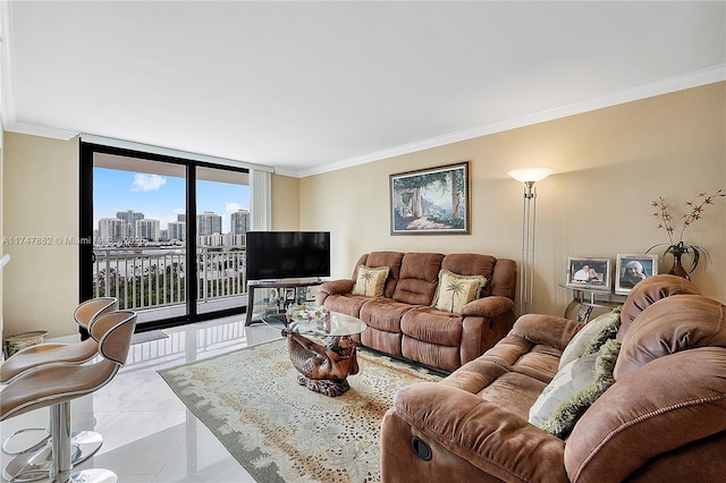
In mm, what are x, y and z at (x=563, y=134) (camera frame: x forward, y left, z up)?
(3199, -1925, 1031)

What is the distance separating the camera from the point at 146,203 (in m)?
4.64

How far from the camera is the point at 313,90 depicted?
9.07ft

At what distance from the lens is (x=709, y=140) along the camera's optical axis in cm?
250

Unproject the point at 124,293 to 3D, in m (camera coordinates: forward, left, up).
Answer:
(4.76, 3.41, -0.74)

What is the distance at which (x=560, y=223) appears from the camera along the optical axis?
323cm

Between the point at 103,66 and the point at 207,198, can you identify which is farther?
the point at 207,198

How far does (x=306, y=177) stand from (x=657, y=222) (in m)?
4.81

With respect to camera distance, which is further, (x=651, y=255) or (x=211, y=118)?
(x=211, y=118)

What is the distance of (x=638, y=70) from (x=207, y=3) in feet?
9.71

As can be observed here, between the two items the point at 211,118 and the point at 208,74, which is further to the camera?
the point at 211,118

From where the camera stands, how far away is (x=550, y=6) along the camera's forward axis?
1.78 meters

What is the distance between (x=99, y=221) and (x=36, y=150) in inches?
38.0

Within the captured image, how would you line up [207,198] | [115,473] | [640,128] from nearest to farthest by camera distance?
[115,473] < [640,128] < [207,198]

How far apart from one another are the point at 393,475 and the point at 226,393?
1.80 meters

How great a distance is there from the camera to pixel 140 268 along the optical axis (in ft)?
16.1

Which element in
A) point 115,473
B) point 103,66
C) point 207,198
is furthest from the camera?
point 207,198

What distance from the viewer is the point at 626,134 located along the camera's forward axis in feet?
9.35

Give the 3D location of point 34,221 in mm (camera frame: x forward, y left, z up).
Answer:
(3592, 3546, 214)

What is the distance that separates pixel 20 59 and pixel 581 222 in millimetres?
4544

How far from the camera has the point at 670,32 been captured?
2016mm

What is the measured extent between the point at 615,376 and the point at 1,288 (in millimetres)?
4921

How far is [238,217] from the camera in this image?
5.55 meters
